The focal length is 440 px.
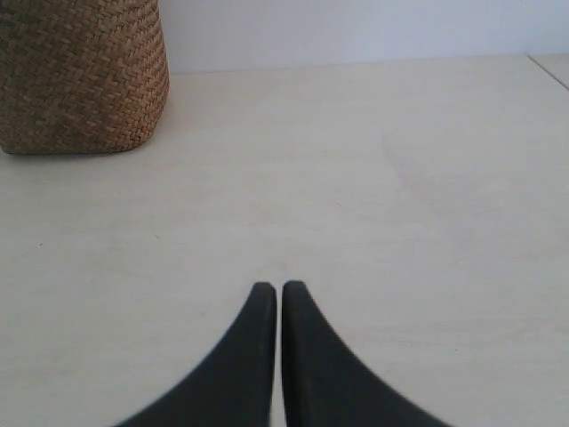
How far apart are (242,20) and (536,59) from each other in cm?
41.2

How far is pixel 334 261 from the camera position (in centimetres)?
33.2

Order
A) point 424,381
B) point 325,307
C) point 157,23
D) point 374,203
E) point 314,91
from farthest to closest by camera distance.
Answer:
point 314,91, point 157,23, point 374,203, point 325,307, point 424,381

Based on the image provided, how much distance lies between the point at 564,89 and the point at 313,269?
0.427 meters

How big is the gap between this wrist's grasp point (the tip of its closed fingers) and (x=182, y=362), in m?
0.179

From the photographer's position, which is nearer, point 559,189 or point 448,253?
point 448,253

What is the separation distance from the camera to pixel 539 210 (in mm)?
366

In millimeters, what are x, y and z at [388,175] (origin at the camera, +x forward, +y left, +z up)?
(417, -101, 19)

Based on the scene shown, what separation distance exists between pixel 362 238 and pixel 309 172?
10.5 cm

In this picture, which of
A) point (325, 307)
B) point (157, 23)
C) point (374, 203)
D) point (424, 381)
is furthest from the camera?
point (157, 23)

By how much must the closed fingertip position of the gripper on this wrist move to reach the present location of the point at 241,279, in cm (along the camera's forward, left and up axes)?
(20.3, 3.0, -3.0)

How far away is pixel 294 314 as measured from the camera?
96 mm

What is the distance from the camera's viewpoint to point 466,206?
14.74 inches

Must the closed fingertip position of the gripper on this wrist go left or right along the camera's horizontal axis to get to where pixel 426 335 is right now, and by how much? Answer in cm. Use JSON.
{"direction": "right", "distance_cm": 9.1}

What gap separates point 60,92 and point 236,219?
0.672ft

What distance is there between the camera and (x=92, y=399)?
0.257 meters

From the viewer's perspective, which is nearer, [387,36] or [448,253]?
[448,253]

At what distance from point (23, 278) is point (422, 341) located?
0.959 ft

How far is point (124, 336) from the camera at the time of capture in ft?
0.950

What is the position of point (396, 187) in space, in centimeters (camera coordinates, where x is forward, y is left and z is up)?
(40.3, -10.4, 0.7)

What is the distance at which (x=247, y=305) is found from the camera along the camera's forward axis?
0.327 ft

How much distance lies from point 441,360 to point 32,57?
396 millimetres

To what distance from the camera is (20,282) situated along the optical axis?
333 mm

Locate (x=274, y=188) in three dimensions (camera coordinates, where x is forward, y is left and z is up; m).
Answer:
(0.412, 0.008, 0.007)

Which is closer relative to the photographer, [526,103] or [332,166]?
[332,166]

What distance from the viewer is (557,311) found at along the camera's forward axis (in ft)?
0.940

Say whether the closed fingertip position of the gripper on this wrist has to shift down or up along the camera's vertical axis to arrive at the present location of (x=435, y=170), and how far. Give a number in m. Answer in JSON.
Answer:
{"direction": "up", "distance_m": 0.056}
